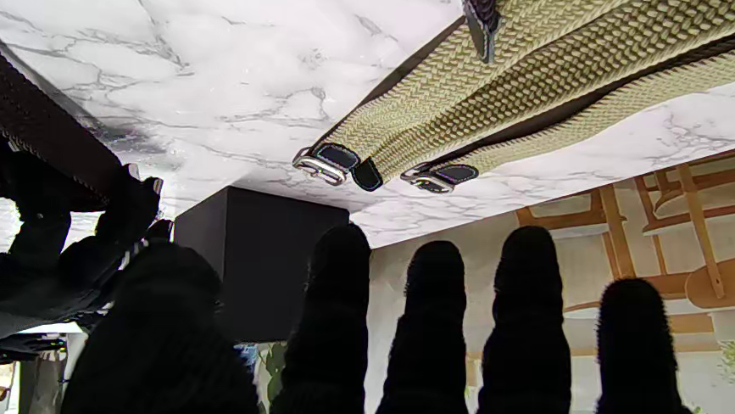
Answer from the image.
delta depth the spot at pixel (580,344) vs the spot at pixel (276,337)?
12.3 cm.
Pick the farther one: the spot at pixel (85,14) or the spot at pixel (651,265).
The spot at pixel (651,265).
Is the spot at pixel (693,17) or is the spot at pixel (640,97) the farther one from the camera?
The spot at pixel (640,97).
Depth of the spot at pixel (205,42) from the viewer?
24.4 cm.
